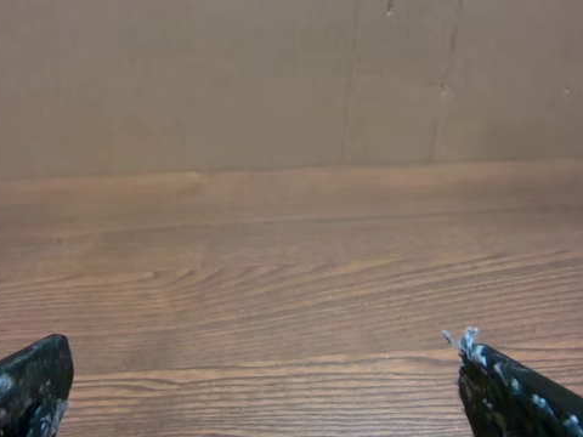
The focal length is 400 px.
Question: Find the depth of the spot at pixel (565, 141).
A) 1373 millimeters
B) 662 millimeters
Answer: B)

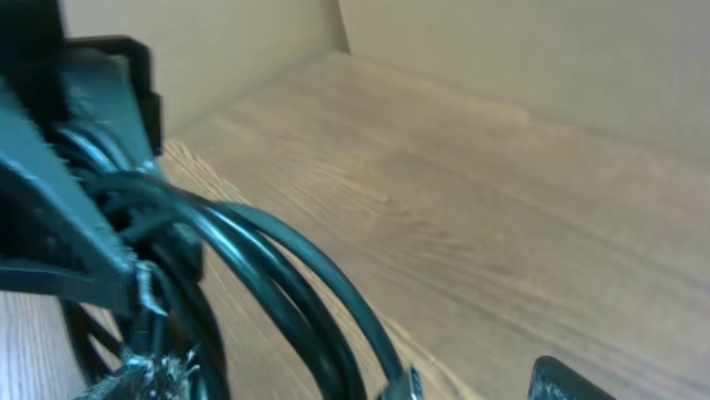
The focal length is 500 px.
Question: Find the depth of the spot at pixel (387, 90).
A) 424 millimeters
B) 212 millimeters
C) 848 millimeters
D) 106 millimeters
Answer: C)

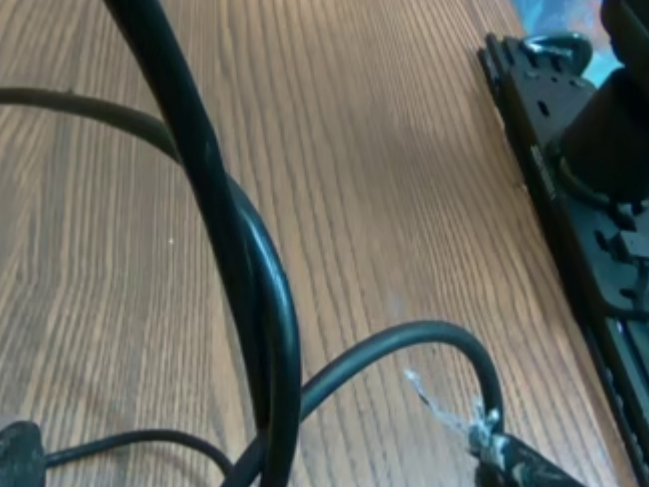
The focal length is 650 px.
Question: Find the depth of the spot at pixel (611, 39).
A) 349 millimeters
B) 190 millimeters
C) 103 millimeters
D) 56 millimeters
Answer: A)

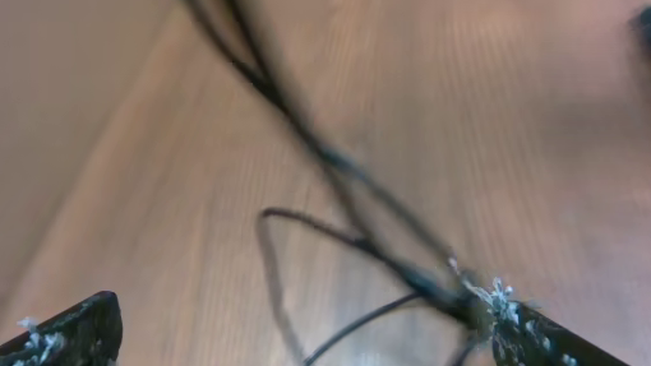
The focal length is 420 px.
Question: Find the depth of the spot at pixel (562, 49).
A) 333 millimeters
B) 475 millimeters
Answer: B)

